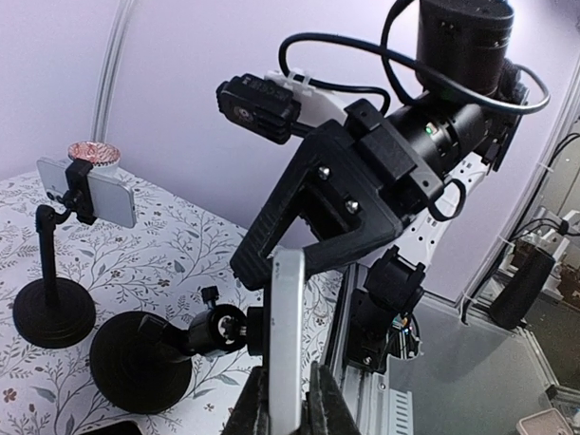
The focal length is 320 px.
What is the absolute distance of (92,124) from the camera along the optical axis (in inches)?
28.62

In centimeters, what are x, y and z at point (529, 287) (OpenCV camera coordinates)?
(58.2, 17.1, 62.8)

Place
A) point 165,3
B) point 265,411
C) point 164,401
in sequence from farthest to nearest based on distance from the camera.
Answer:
point 165,3
point 164,401
point 265,411

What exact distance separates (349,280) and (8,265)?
61.5 cm

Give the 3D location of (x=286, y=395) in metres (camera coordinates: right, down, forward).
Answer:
(-0.001, 0.041, 0.068)

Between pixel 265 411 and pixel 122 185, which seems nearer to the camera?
pixel 265 411

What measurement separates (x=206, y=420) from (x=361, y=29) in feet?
2.208

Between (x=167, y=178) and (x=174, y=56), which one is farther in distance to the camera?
(x=167, y=178)

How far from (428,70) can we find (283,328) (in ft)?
0.522

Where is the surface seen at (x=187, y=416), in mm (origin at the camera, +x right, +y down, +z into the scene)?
(-107, 209, 285)

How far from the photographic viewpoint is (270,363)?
7.0cm

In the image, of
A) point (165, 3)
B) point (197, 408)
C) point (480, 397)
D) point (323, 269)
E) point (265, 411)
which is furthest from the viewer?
point (165, 3)

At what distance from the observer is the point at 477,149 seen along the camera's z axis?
408 millimetres

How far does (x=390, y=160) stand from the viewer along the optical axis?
5.67 inches

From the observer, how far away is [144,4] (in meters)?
0.619

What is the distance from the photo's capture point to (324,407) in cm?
6.7

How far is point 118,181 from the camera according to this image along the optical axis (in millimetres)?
319

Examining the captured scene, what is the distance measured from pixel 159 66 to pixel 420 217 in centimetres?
65.2

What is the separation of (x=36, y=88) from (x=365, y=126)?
2.345ft

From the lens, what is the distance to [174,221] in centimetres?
61.2

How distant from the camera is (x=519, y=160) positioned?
1.799 feet

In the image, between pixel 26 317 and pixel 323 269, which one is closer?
pixel 323 269

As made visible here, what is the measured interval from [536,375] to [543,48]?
70.1 cm
